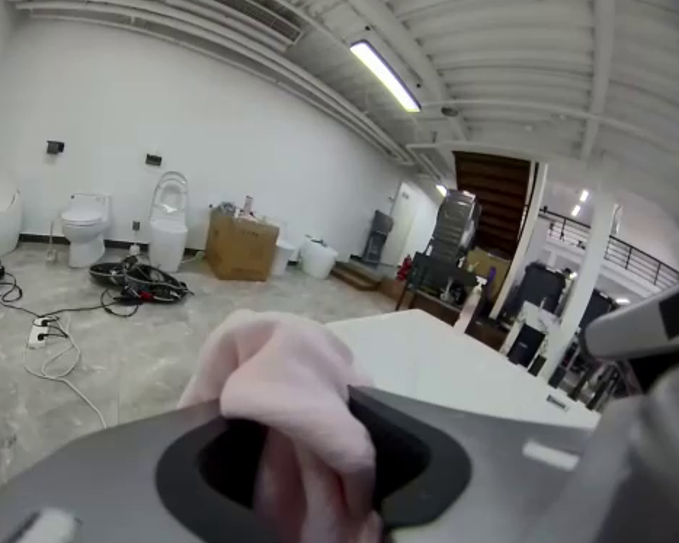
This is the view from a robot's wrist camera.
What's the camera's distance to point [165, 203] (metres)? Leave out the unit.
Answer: 1.779
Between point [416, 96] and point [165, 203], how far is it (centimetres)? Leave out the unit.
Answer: 330.8
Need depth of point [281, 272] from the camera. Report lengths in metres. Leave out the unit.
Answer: 2.776
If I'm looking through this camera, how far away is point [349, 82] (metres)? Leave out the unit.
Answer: 2.518
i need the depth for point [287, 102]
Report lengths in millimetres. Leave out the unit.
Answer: 2491
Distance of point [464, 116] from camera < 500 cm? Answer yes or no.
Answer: Yes
